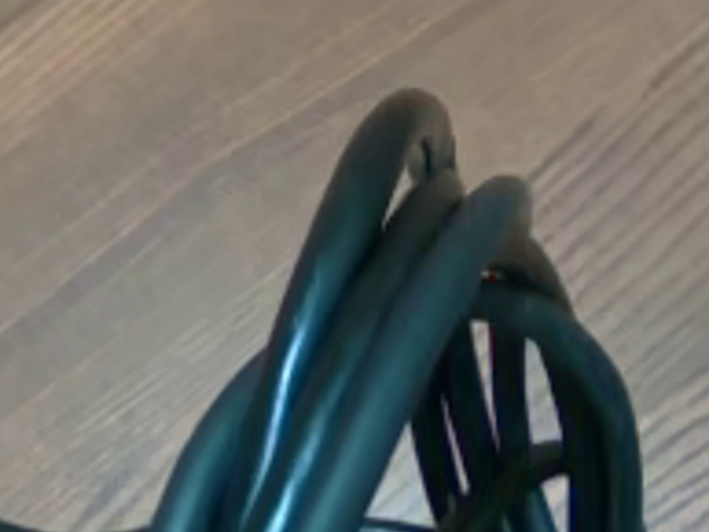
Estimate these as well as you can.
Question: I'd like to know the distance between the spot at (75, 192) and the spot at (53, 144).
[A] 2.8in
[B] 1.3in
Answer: [B] 1.3in

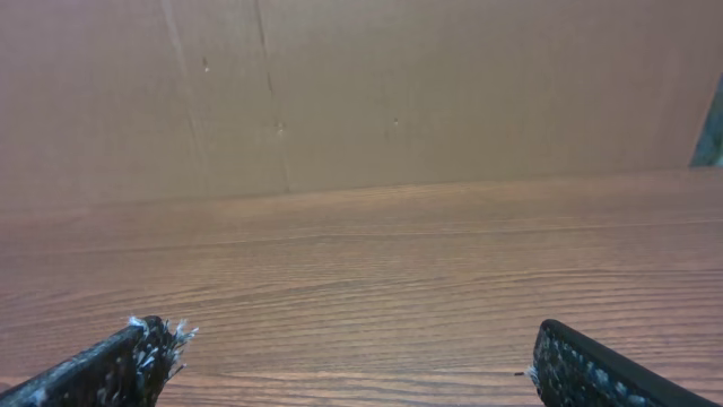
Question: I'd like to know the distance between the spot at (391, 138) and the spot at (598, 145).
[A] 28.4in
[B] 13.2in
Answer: [B] 13.2in

